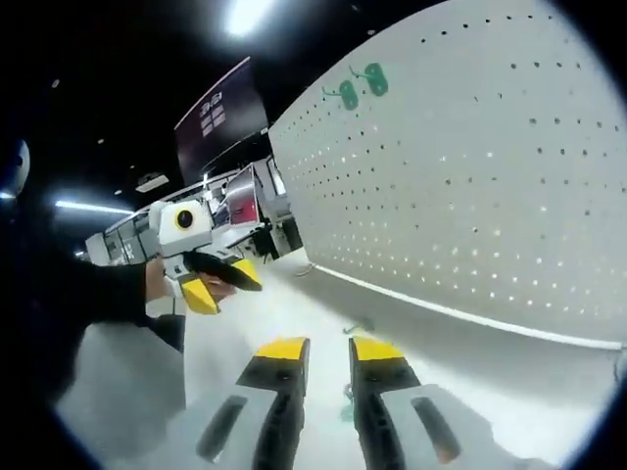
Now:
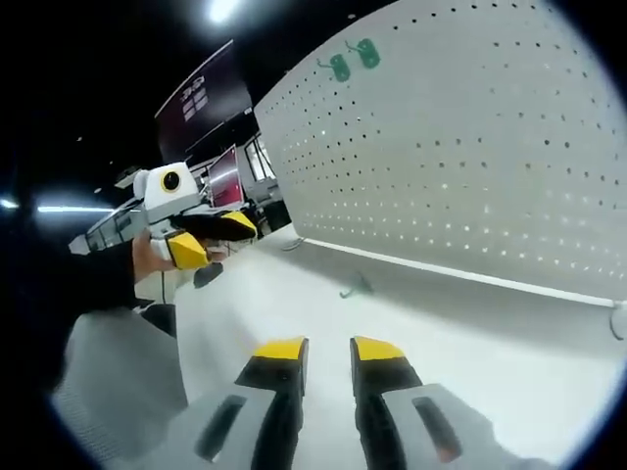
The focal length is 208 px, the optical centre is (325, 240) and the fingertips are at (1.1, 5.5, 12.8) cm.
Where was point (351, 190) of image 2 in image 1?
[360, 224]
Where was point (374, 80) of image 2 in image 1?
[383, 109]
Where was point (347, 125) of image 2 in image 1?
[356, 157]
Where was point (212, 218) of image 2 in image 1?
[222, 264]
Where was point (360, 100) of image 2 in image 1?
[368, 130]
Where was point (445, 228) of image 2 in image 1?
[452, 271]
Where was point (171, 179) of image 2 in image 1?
[185, 218]
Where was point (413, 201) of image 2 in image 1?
[422, 240]
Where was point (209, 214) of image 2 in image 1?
[219, 258]
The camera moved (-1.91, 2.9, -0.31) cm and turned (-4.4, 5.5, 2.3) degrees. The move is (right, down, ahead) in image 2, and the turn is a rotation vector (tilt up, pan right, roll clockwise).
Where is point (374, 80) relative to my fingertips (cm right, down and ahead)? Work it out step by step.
Same point in image 1: (383, 109)
Lens distortion: too large to triangulate
Estimated depth ≈ 19.6 cm
Right of the camera ≈ 6.0 cm
Down from the camera ≈ -19.8 cm
From the fingertips = (right, down, depth) - fingertips = (6.0, -19.8, 19.6) - (1.1, 5.5, 12.8) = (4.9, -25.3, 6.8) cm
If I closed now, would that point be between the fingertips? no
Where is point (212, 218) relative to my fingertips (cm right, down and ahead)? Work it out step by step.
Same point in image 1: (222, 264)
Lens distortion: too large to triangulate
Estimated depth ≈ 19.8 cm
Right of the camera ≈ -12.2 cm
Down from the camera ≈ -2.3 cm
From the fingertips = (right, down, depth) - fingertips = (-12.2, -2.3, 19.8) - (1.1, 5.5, 12.8) = (-13.3, -7.8, 7.0) cm
If I closed now, would that point be between the fingertips? no
